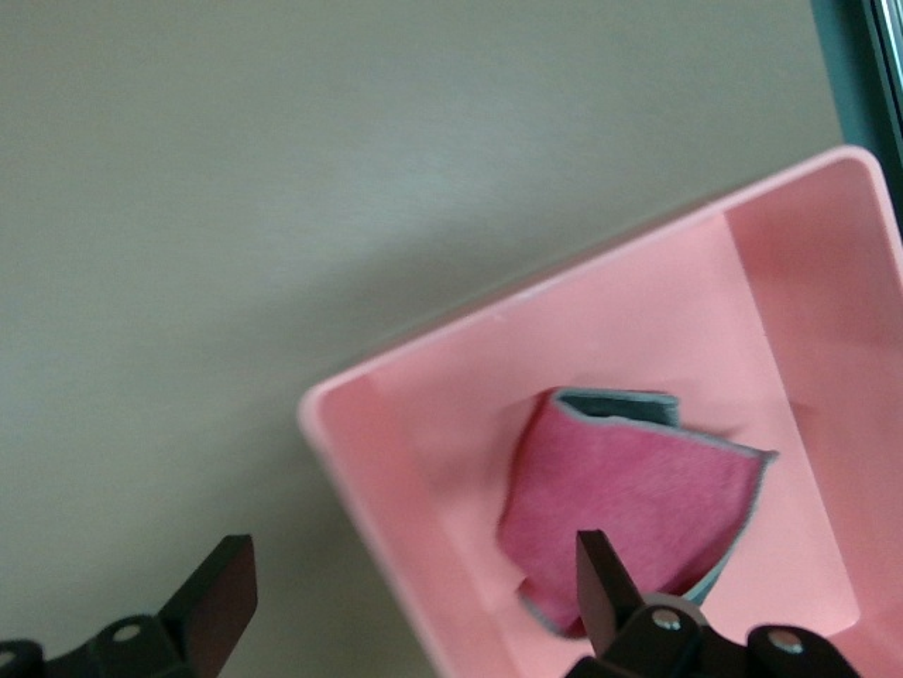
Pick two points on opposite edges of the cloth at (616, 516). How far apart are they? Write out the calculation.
Physical size ≈ 13.4 cm
Edges: (512, 462), (721, 570)
Size in the image = √((721 − 512)² + (570 − 462)²) = 235 px
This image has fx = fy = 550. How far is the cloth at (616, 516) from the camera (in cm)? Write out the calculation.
Distance = focal length × physical size ÷ size in the image = 550 × 13.4 ÷ 235 = 31.4 cm
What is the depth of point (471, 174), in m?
0.30
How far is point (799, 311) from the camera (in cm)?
29.1
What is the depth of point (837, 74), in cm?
30.1
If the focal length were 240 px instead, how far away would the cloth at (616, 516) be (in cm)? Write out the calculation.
Distance = focal length × physical size ÷ size in the image = 240 × 13.4 ÷ 235 = 13.7 cm
